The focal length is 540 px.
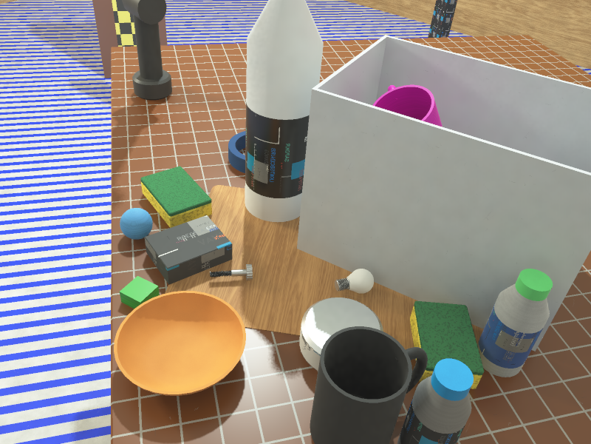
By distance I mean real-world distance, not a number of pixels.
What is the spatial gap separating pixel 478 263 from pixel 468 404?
179mm

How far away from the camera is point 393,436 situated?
0.503m

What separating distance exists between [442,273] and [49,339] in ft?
4.423

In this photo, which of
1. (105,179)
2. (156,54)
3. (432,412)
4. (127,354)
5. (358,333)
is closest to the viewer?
(432,412)

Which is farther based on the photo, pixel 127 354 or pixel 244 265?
pixel 244 265

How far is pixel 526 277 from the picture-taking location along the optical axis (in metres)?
0.510

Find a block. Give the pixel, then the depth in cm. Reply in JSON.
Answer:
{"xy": [138, 292], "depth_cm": 59.8}

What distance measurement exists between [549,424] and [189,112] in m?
0.729

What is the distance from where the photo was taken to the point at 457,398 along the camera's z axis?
1.368 feet

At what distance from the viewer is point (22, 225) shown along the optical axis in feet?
6.427

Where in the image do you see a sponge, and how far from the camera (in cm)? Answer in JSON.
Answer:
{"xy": [445, 336], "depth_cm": 56.1}

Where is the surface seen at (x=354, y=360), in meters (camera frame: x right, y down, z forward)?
(0.055, 0.127, 0.499)

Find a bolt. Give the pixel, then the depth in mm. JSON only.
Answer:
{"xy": [236, 273], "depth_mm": 637}

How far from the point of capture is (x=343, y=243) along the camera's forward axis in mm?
650

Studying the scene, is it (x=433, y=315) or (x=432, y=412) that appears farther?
(x=433, y=315)

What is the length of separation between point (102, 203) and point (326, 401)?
1.830 metres

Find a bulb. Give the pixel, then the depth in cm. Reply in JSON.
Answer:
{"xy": [356, 282], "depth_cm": 62.4}

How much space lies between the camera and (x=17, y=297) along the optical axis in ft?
5.561

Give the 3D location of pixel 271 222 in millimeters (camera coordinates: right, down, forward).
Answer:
(-33, 1, 734)

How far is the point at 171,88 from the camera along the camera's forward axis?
1000mm

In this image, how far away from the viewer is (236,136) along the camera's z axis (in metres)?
0.860
